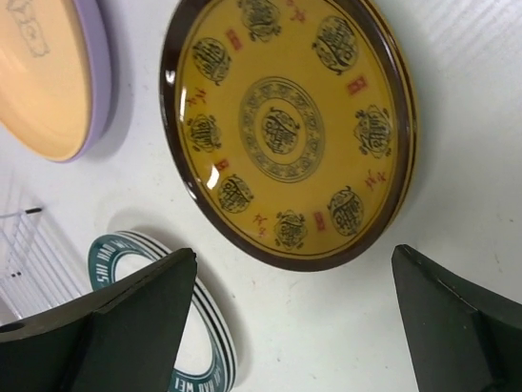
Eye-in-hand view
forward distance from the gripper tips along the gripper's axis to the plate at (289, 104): 8.2 cm
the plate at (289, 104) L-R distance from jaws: left by 0.3 cm
